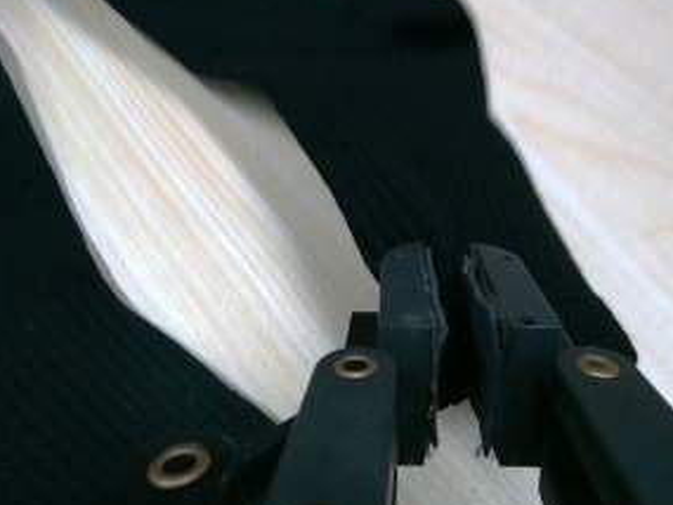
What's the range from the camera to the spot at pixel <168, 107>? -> Around 18.2 cm.
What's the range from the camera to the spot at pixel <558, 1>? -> Around 20.0 cm.
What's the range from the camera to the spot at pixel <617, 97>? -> Around 17.7 cm.
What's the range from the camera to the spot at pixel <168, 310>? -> Around 14.8 cm.
